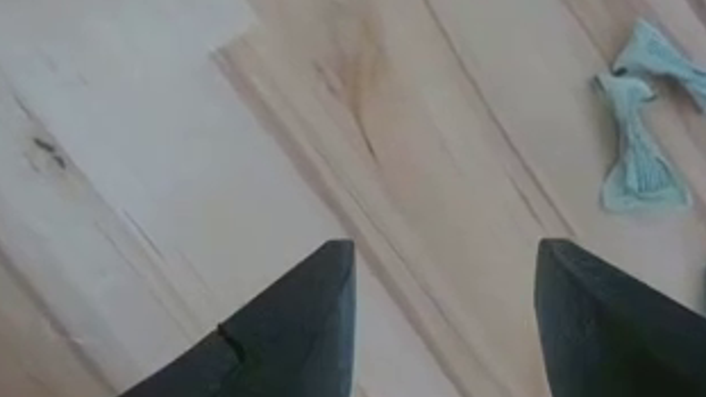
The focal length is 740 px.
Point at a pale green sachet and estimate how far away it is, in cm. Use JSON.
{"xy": [643, 189], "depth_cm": 27.7}
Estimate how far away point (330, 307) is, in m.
0.08
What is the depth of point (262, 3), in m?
0.23
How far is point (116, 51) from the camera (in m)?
0.21
